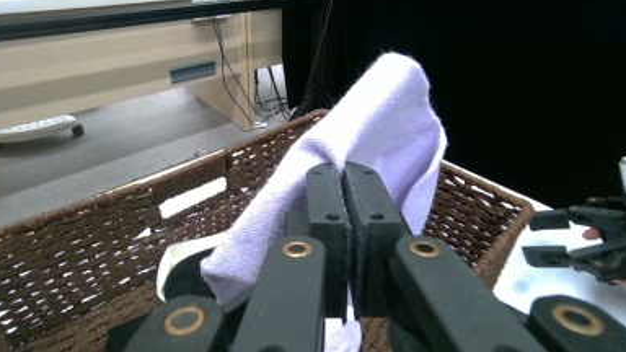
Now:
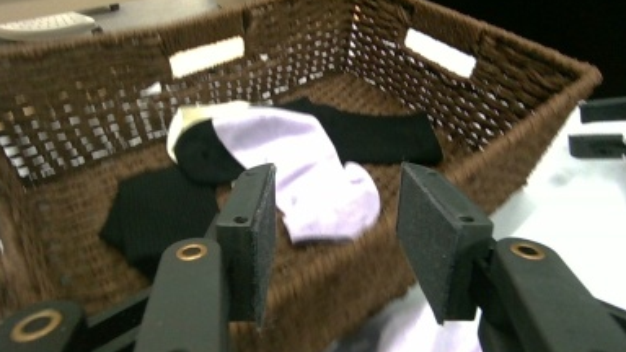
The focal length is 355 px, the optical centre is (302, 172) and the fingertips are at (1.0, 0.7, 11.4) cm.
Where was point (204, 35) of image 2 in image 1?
[191, 181]
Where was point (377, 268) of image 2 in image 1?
out of view
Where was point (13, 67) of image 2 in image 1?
[16, 239]
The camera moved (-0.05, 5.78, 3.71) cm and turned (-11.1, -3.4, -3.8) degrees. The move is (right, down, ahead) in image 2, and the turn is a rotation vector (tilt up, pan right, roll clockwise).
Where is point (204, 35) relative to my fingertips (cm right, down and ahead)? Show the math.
In image 1: (191, 181)
Lens distortion: small
Without the rotation = (191, 181) rotated by (11.1, 3.4, 3.8) degrees = (214, 105)
Parallax in y = 105 - 35 = 70 px
Pixels from centre = 105 - 172 = -67 px
Depth = (focal length * move down - pixels from centre * move ahead) / parallax = (355 * 5.78 - (-67) * 3.71) / 70 = (2051.9 - (-248.57)) / 70 = 2300.47 / 70 = 32.9 cm
Right of the camera: about -9.1 cm
Down from the camera: about -12.9 cm
From the fingertips = (right, down, depth) - fingertips = (-9.1, -12.9, 32.9) - (1.0, 0.7, 11.4) = (-10.1, -13.6, 21.5) cm
If I closed now, would that point be between the fingertips? no
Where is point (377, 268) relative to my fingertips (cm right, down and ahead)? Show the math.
In image 1: out of view, so can't triangulate
Estimated depth: about 18.1 cm
Right of the camera = (x - centre x) * depth / focal length = (377 - 302) * 18.1 / 355 = 3.8 cm
Down from the camera = (y - centre y) * depth / focal length = (268 - 172) * 18.1 / 355 = 4.9 cm
From the fingertips = (right, down, depth) - fingertips = (3.8, 4.9, 18.1) - (1.0, 0.7, 11.4) = (2.8, 4.2, 6.7) cm
If I closed now, would that point be between the fingertips? no
